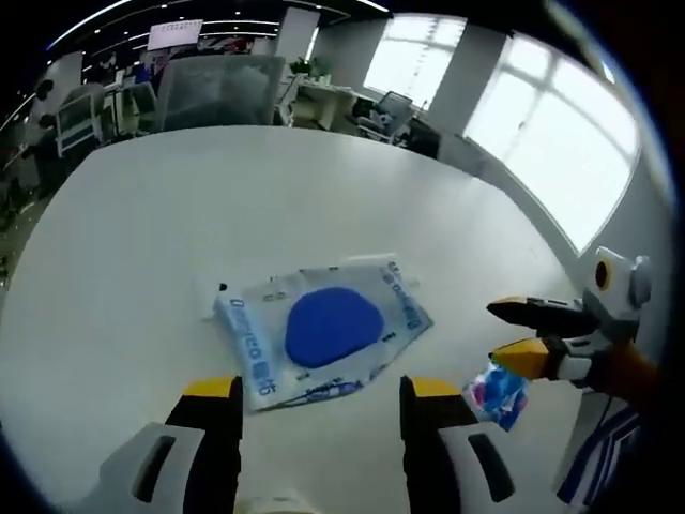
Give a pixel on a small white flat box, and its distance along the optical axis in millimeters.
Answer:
[364,260], 297 millimeters

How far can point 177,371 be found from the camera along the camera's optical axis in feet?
0.54

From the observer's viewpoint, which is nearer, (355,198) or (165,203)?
(165,203)

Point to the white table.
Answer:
(268, 193)

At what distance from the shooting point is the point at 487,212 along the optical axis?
1.801 ft

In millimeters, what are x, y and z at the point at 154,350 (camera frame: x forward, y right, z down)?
(167, -183, 81)

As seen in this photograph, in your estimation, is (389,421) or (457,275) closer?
(389,421)

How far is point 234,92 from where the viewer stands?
53.9cm

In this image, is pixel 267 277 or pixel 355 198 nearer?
pixel 267 277

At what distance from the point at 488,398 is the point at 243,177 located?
51.4 cm

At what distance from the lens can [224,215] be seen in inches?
11.64

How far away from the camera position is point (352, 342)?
0.21 meters

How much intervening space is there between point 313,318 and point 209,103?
0.81 meters

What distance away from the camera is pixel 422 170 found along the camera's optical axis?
22.62 inches

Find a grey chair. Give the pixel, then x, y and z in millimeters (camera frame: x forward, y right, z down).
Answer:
(219, 91), at (519, -391, -614)

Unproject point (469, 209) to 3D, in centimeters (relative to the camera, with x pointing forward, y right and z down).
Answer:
(51.2, 36.0, -16.4)

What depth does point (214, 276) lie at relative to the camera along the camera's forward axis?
0.775 feet

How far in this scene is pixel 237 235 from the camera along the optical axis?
28.0 centimetres

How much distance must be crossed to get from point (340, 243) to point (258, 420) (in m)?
0.24

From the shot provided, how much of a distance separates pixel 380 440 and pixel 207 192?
418 mm
